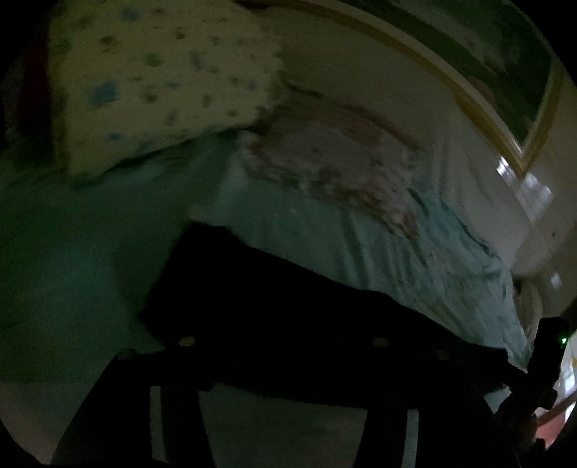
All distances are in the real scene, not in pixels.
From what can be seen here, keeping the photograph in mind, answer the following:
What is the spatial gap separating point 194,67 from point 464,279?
806 mm

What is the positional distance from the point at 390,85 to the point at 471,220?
0.571m

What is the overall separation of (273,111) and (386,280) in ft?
1.396

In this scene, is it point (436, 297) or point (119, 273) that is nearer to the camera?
point (119, 273)

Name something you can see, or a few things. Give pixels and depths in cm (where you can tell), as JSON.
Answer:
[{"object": "pale green bedsheet", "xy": [379, 248], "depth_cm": 41.7}, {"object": "black pants", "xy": [273, 288]}]

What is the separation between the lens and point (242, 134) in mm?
400

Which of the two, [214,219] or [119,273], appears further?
[214,219]

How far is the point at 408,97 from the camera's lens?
0.436 m

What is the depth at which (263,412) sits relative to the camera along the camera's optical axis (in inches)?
6.52

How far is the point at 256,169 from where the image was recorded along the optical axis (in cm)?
40.3

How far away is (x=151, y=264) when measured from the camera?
21.1 cm

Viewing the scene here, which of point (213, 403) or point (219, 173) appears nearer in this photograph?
point (213, 403)

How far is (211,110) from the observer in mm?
302

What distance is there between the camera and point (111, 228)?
197 millimetres

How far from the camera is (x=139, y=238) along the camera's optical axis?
218mm

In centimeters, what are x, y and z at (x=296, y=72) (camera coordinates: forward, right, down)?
(44.7, 3.3, -43.4)

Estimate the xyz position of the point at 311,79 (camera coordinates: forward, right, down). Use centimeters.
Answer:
(45.1, 7.1, -41.2)

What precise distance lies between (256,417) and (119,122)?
1.082ft
